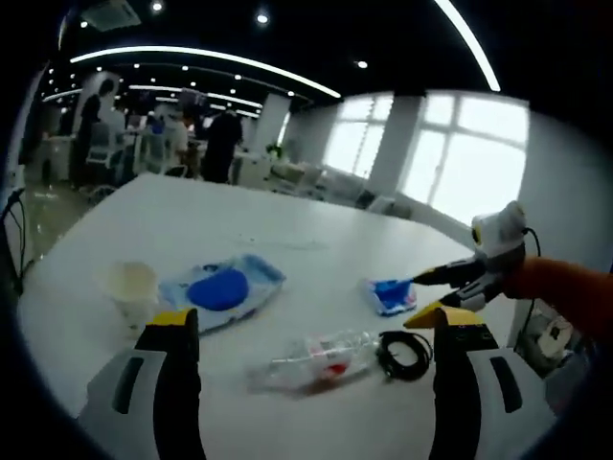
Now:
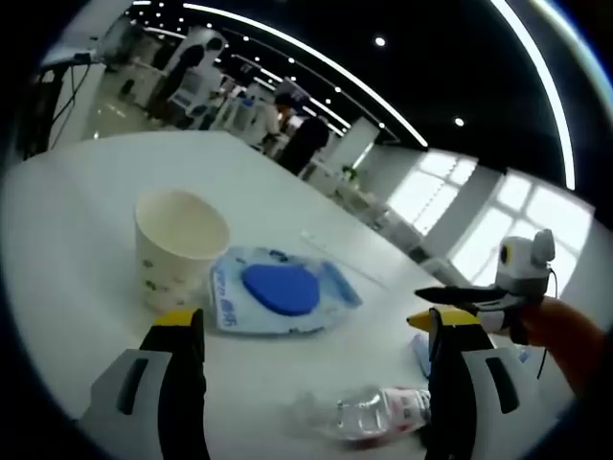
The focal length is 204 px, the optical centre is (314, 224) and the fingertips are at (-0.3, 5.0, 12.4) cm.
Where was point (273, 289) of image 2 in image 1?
[211, 295]
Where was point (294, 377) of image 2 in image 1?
[243, 350]
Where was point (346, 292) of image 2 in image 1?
[271, 273]
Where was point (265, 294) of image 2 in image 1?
[206, 301]
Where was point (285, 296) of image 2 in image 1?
[222, 296]
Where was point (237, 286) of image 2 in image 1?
[186, 304]
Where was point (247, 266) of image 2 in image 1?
[189, 286]
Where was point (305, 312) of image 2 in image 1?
[239, 302]
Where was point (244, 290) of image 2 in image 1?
[192, 305]
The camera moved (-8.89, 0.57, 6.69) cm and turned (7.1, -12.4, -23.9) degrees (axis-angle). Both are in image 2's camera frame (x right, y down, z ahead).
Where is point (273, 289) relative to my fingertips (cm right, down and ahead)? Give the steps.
In image 1: (211, 295)
Lens distortion: too large to triangulate
Depth by eye ≈ 21.7 cm
Right of the camera ≈ -4.6 cm
Down from the camera ≈ 7.4 cm
Offset = (right, down, depth) - fingertips = (-4.6, 7.4, 21.7) - (-0.3, 5.0, 12.4) = (-4.3, 2.4, 9.3) cm
Would the fingertips close on that exact spot? no
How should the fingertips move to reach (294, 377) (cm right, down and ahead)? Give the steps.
In image 1: (243, 350)
Lens distortion: too large to triangulate
Depth by eye ≈ 14.6 cm
Right of the camera ≈ -1.8 cm
Down from the camera ≈ 13.9 cm
Offset = (right, down, depth) - fingertips = (-1.8, 13.9, 14.6) - (-0.3, 5.0, 12.4) = (-1.5, 8.9, 2.2) cm
Would the fingertips close on that exact spot? no
